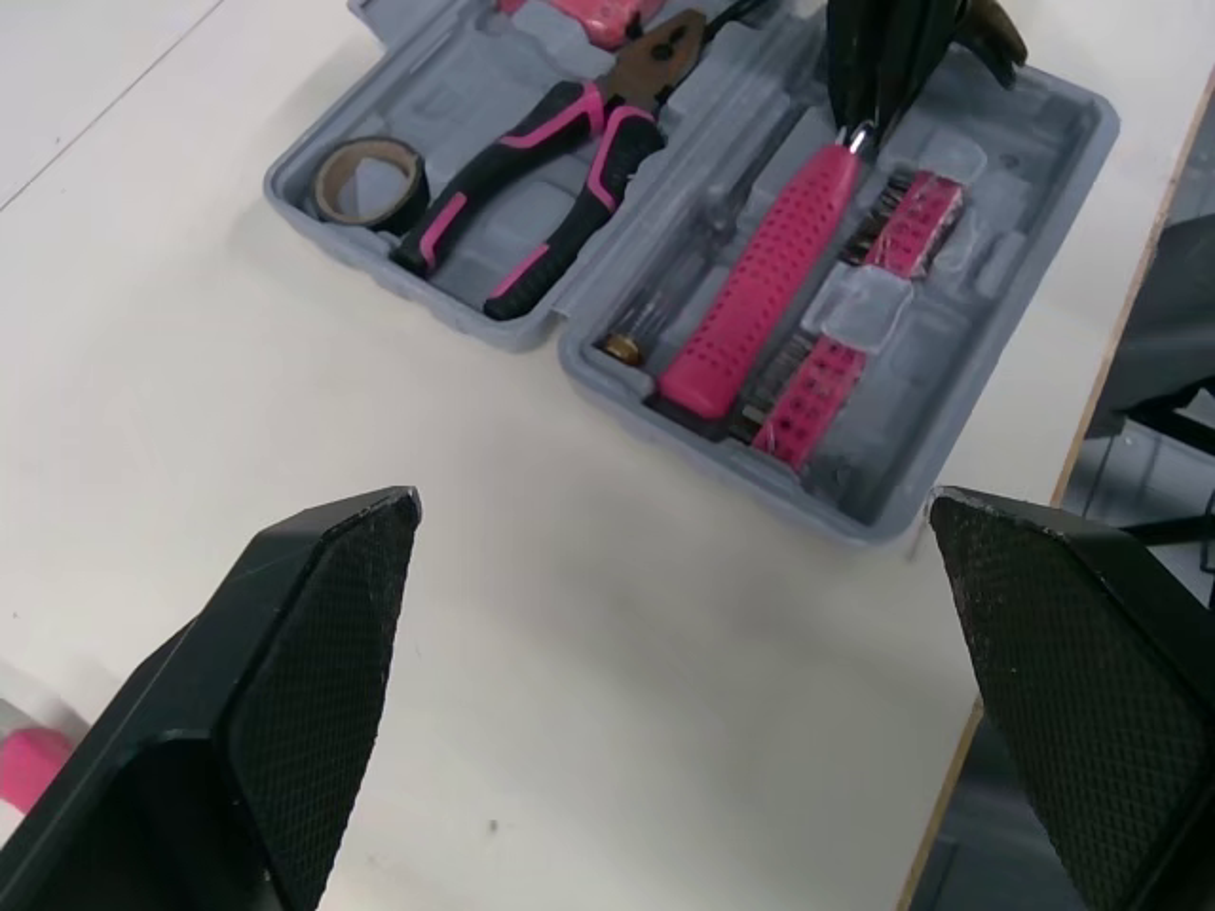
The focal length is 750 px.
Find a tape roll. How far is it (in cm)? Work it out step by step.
Pixel: (403, 209)
Edges: (317, 172), (429, 193)
Size in pixels = sqrt((429 - 317)**2 + (193 - 172)**2) = 114 px
Real size ~ 4.3 cm
Distance from the camera = focal length * real size / size in pixels = 750 * 4.3 / 114 = 28.3 cm
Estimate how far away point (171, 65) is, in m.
0.313
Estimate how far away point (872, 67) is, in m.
0.258
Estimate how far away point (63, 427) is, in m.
0.250
